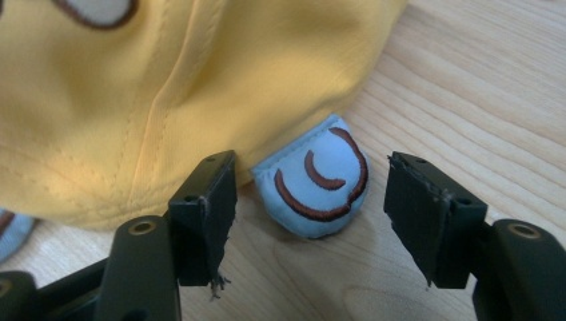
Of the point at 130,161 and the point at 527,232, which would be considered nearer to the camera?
the point at 527,232

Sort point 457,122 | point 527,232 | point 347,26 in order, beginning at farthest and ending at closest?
point 457,122 → point 347,26 → point 527,232

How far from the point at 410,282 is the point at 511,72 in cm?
13.3

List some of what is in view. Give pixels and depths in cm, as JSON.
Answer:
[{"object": "light-blue padded ear", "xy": [317, 182], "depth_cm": 11.0}]

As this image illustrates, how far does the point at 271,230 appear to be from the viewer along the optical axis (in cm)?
11.9

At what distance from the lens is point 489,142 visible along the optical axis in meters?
0.140

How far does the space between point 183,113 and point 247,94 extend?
27mm

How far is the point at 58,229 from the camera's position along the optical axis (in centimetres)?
11.7

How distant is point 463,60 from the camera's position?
0.163 meters

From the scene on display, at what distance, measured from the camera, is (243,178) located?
12.0 centimetres

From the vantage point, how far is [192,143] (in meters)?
0.118

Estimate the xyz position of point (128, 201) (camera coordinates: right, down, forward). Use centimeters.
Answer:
(-6.0, 1.6, 11.3)

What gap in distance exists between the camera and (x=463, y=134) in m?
0.142

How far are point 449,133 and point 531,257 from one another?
0.100m

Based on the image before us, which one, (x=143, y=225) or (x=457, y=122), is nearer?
(x=143, y=225)

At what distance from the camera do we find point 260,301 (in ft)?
0.353

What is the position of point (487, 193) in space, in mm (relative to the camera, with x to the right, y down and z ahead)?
(92, 15, 129)

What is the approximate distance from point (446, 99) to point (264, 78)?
99mm
